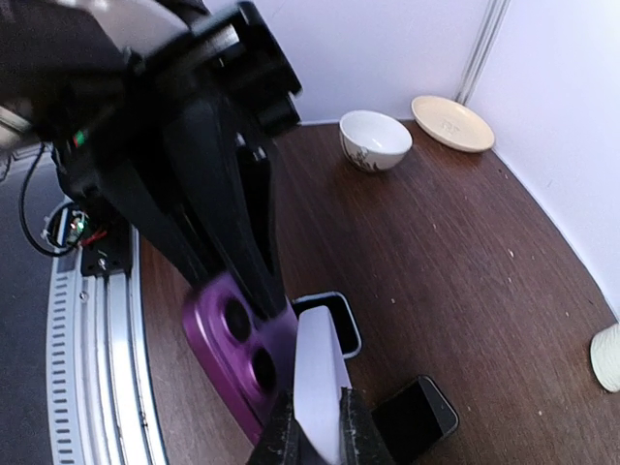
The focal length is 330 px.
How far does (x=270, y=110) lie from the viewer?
133 millimetres

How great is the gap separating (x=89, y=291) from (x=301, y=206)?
0.303m

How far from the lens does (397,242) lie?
0.440m

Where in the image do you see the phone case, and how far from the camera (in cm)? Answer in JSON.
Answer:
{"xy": [320, 379], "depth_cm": 8.3}

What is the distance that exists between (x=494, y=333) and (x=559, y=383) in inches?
5.13

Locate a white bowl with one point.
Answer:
(375, 140)

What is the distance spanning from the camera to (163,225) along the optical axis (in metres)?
0.102

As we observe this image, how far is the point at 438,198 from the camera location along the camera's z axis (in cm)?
51.3

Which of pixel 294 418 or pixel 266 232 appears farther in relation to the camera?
pixel 266 232

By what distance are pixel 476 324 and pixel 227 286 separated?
1.232 feet

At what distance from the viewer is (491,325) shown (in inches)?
14.78

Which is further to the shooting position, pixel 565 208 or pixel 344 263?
pixel 565 208

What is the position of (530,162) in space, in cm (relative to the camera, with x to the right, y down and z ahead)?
(46.2, -14.6, 59.1)

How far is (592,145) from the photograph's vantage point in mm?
442

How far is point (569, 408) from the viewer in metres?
0.302

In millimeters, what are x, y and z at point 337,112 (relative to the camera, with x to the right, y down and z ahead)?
(48, -248, 665)

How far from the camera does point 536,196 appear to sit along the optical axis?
0.595 m

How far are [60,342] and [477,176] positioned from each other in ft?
2.305

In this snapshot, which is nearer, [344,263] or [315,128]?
[344,263]
